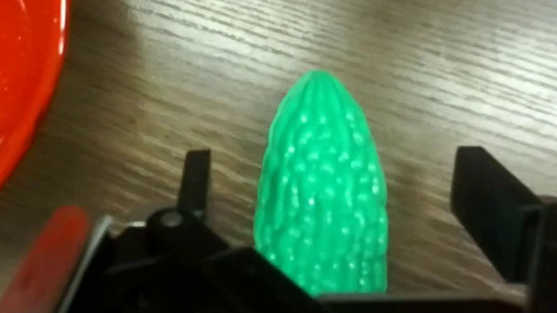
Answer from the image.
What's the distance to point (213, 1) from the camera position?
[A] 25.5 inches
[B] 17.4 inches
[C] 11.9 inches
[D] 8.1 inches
D

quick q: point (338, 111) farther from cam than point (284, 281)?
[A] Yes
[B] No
A

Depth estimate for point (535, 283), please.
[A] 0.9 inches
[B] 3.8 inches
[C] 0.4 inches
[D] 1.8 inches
B

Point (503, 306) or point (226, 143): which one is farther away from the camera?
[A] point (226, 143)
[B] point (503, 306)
A

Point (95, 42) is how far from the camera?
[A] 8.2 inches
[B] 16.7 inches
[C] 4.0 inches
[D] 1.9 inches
A

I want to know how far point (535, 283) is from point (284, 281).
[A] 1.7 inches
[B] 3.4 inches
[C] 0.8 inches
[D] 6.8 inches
A

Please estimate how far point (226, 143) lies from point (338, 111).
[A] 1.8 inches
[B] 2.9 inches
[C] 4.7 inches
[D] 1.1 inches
A

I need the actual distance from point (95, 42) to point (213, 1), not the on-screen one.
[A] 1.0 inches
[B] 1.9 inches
B

